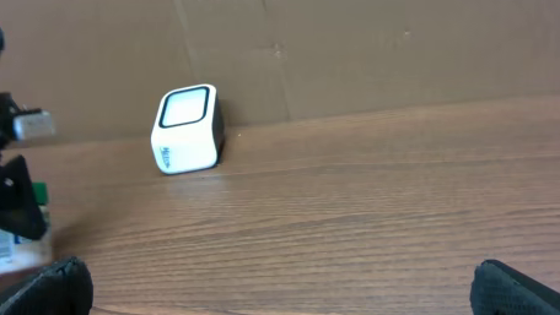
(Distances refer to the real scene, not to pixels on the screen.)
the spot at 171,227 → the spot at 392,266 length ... 25 centimeters
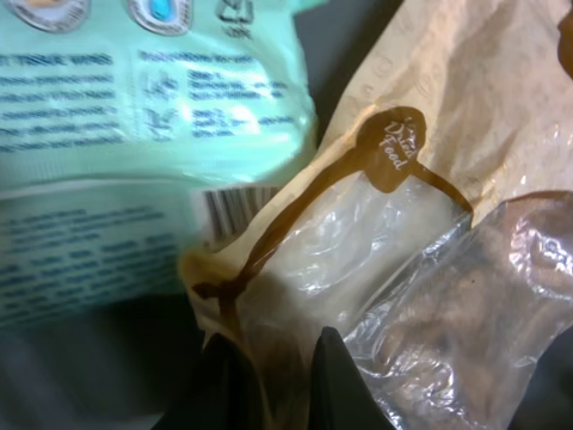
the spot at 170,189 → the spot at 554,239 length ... 15 centimeters
